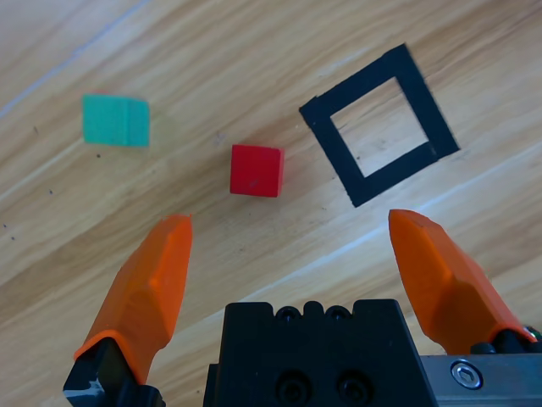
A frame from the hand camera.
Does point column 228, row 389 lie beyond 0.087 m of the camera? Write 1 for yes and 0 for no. 0
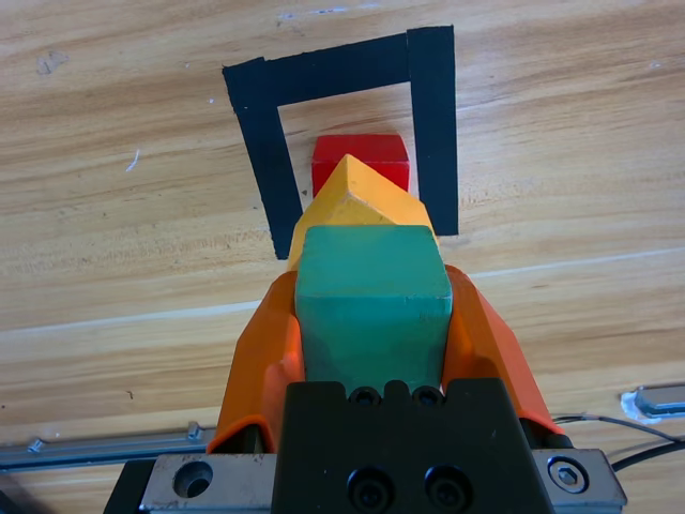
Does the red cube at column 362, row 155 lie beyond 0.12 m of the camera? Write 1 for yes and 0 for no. 1
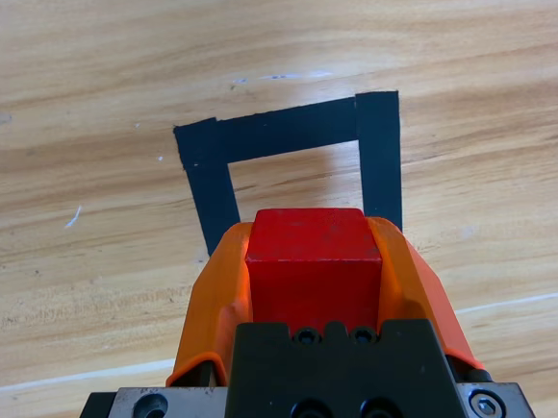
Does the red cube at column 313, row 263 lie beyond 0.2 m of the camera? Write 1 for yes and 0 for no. 0
